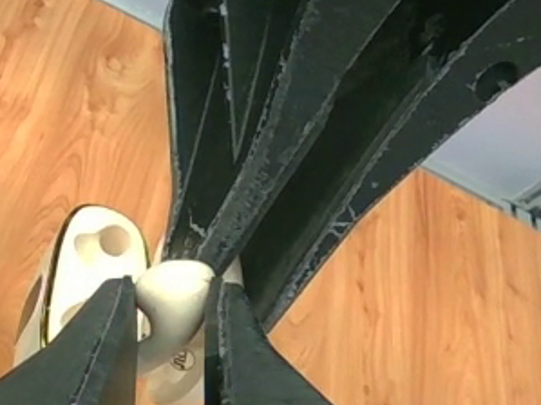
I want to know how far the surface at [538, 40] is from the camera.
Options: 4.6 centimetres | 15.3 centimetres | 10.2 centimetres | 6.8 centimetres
15.3 centimetres
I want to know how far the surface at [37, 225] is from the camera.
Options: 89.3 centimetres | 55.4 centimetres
55.4 centimetres
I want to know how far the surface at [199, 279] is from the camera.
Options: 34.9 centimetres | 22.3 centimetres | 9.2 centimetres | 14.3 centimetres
14.3 centimetres
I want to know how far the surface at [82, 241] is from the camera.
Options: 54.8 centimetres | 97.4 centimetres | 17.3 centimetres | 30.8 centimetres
17.3 centimetres
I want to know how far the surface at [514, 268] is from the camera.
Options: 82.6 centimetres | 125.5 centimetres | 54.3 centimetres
82.6 centimetres
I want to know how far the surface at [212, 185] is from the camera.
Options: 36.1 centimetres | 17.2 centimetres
17.2 centimetres
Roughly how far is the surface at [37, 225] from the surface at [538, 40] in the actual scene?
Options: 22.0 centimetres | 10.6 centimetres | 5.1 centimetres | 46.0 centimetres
46.0 centimetres
